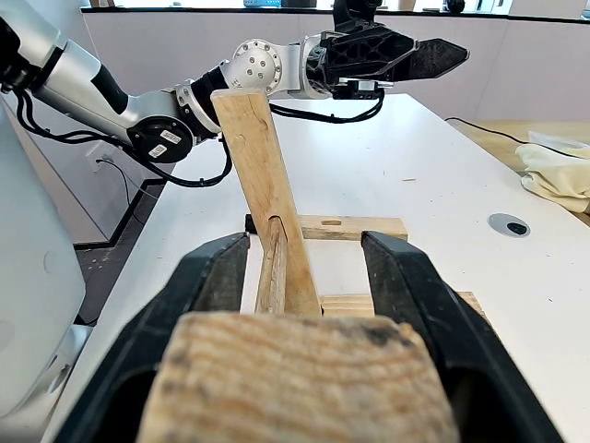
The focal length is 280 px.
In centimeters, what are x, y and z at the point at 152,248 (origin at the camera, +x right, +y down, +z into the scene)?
(-21.7, 2.6, 41.0)

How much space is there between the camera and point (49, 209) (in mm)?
244

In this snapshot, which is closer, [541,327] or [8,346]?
[8,346]

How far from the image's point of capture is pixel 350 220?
438 mm

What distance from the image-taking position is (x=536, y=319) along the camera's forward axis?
31.5 cm

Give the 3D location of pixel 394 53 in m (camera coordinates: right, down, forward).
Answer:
(0.087, -0.165, 0.263)

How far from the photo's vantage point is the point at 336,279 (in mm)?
364

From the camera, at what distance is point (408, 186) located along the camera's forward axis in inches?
21.04

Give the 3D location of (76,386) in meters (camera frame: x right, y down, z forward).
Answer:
(-0.212, 0.147, 0.264)

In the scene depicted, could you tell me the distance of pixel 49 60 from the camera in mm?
260

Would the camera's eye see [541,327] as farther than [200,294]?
Yes

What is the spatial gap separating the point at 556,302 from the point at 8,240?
53.7 centimetres

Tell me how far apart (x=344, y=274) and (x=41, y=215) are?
1.032 feet

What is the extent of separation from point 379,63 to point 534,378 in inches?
13.29

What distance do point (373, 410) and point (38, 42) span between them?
383mm

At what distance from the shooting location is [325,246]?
1.354 ft

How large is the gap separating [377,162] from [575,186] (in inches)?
13.20

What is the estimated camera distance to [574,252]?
0.395 m

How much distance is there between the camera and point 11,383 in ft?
0.658

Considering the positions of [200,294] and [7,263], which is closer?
[200,294]

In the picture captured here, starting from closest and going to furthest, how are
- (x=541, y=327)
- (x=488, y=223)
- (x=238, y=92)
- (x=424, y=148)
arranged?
(x=238, y=92) < (x=541, y=327) < (x=488, y=223) < (x=424, y=148)

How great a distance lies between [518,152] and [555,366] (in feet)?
1.547

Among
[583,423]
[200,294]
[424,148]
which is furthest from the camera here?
[424,148]
